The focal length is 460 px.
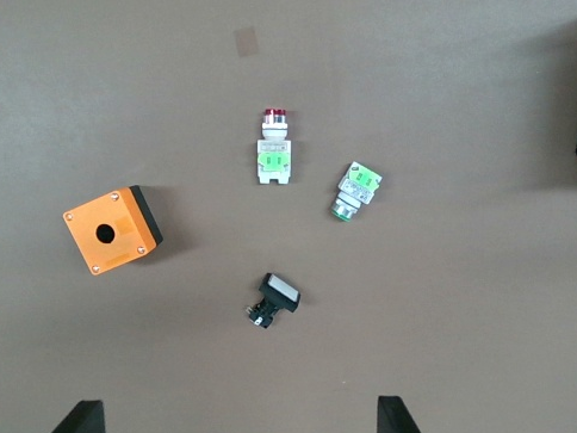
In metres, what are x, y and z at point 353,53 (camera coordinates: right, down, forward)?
(0.072, -0.182, 0.524)

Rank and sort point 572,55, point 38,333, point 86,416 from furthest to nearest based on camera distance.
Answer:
point 38,333 → point 572,55 → point 86,416

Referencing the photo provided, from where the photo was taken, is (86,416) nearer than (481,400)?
Yes

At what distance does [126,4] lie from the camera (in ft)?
1.697

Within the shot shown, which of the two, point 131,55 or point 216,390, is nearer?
point 131,55

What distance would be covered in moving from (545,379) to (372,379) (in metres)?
0.220

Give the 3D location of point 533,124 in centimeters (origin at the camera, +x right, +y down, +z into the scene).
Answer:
(27.8, -10.4, 53.6)

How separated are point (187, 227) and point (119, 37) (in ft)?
0.754

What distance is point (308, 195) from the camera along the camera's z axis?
55.3 cm

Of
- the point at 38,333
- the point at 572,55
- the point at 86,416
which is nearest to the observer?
the point at 86,416

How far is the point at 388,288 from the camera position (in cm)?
57.1

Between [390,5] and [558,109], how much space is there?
0.732ft

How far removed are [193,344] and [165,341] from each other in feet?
0.123

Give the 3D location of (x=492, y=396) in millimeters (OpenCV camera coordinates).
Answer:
(265, 234, 596)

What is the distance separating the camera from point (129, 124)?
1.772ft

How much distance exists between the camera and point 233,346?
588mm

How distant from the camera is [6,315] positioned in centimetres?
58.5

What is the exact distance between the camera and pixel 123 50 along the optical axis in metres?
0.526

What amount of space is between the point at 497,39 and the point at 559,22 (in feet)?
0.220

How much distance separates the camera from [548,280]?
56.7 centimetres

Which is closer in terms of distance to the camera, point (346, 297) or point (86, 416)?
point (86, 416)

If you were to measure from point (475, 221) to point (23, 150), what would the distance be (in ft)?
1.799

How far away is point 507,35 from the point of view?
20.47 inches
